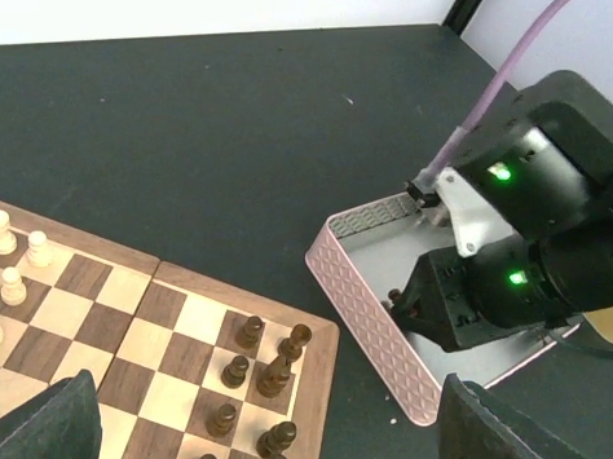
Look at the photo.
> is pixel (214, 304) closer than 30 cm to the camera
No
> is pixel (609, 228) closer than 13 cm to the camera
No
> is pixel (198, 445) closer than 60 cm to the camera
Yes
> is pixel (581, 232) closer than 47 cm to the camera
Yes
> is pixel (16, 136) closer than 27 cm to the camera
No
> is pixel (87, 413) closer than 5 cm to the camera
No
